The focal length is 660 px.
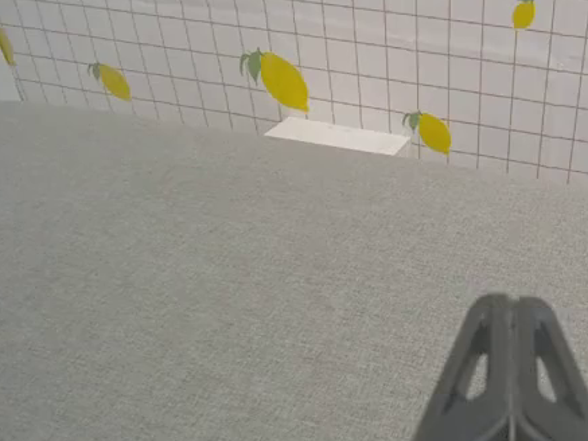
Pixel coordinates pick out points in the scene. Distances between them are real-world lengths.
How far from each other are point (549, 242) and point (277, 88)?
79.9 cm

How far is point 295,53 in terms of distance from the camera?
1.085 metres

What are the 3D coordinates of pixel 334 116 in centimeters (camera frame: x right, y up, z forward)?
(6.9, 16.7, 110.5)

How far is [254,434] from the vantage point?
294 mm

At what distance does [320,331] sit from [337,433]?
0.217 feet

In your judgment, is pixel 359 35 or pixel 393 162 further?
pixel 359 35

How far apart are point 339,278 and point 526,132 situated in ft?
2.201

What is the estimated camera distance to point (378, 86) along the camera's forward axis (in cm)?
103.9

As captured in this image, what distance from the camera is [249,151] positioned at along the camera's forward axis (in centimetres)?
54.8

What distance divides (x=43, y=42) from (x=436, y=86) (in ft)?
2.390

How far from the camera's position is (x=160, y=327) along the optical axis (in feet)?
1.185

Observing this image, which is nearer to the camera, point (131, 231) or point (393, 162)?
point (131, 231)

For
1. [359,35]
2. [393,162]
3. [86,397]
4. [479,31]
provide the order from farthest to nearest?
1. [359,35]
2. [479,31]
3. [393,162]
4. [86,397]

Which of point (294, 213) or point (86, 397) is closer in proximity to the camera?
point (86, 397)

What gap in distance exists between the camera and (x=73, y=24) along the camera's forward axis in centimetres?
128.3

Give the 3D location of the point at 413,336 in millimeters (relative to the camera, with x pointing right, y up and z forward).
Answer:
(59, -58, 328)

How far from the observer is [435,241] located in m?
0.399

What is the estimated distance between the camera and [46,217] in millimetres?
470

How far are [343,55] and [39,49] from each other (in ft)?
1.949

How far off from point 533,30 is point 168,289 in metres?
0.688

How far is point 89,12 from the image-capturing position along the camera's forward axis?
1.248m

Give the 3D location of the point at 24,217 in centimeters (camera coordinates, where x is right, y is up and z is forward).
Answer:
(-15.9, 0.1, 47.3)

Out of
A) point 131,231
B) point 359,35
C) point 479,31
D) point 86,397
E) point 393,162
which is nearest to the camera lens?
point 86,397
